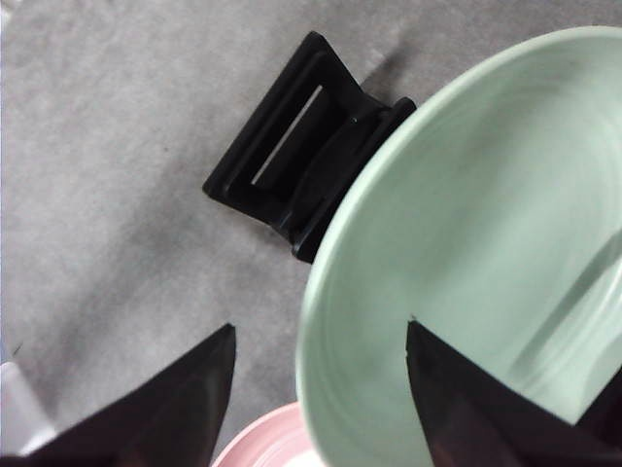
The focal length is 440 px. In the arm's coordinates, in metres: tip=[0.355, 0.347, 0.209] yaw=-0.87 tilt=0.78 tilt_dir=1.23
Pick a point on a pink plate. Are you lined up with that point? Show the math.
Pink plate: at (275, 442)
Spot straight below the gripper: (381, 343)
Gap right in the picture ≈ -0.100 m
Gap up in the picture ≈ -0.055 m
Picture right, in the arm's axes = (cos(yaw), sin(yaw)) = (cos(-0.87), sin(-0.87)) = (0.645, -0.764)
Picture up, in the arm's axes = (-sin(yaw), cos(yaw)) = (0.764, 0.645)
Move = gap right * picture right + gap up * picture up = -0.100 * (0.645, -0.764) + (-0.055) * (0.764, 0.645) = (-0.107, 0.041) m
Target = tip + move = (0.355, 0.347) + (-0.107, 0.041) = (0.248, 0.388) m
Length of the move = sqrt((-0.107)^2 + 0.041^2) = 0.115 m
Lined up (within 0.02 m)? 0.115 >= 0.02, so no
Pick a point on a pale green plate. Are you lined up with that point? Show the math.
Pale green plate: at (478, 226)
Spot straight below the gripper: (381, 343)
Gap right in the picture ≈ 0.038 m
Gap up in the picture ≈ 0.049 m
Picture right, in the arm's axes = (cos(yaw), sin(yaw)) = (cos(-0.87), sin(-0.87)) = (0.645, -0.764)
Picture up, in the arm's axes = (-sin(yaw), cos(yaw)) = (0.764, 0.645)
Move = gap right * picture right + gap up * picture up = 0.038 * (0.645, -0.764) + 0.049 * (0.764, 0.645) = (0.062, 0.003) m
Target = tip + move = (0.355, 0.347) + (0.062, 0.003) = (0.417, 0.350) m
Length of the move = sqrt(0.062^2 + 0.003^2) = 0.062 m
Lined up (within 0.02 m)? 0.062 >= 0.02, so no
